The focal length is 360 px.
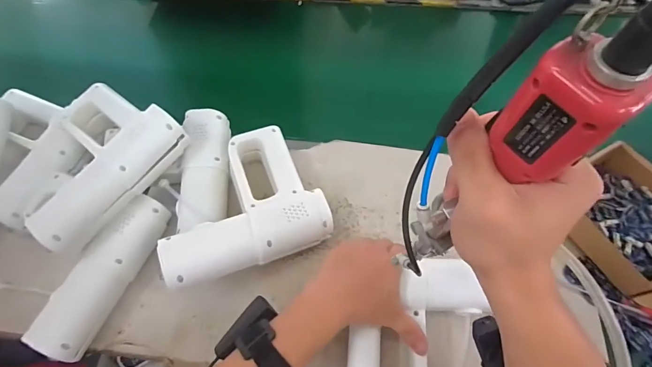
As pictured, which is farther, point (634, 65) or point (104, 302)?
point (104, 302)

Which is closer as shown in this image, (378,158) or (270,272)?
(270,272)

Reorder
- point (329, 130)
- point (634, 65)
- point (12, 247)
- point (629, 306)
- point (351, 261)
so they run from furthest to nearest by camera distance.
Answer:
1. point (329, 130)
2. point (12, 247)
3. point (629, 306)
4. point (351, 261)
5. point (634, 65)

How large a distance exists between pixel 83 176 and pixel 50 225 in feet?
0.223

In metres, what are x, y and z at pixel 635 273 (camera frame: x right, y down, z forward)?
(0.363, 0.106, 0.421)

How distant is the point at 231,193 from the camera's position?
0.529 m

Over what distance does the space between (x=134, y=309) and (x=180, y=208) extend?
0.145m

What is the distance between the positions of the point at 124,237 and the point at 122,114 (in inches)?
6.69

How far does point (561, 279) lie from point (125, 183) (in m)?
0.580

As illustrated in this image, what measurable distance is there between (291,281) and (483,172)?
35.1 centimetres

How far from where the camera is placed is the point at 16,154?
1.890 ft

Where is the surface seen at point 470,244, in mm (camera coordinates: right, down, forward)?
(85, 36, 210)

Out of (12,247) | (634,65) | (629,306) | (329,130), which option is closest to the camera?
(634,65)

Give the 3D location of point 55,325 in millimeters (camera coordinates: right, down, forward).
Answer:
(-322, 169, 426)

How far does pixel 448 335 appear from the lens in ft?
1.431

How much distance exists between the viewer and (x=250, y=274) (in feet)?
1.577

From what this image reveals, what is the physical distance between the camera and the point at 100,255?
1.515ft

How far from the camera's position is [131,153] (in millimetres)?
455

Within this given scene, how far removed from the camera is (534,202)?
184mm

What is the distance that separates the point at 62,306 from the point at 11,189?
0.202 meters

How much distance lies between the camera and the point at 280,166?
1.664 ft

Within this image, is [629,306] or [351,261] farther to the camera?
[629,306]

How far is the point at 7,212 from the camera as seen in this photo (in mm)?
499
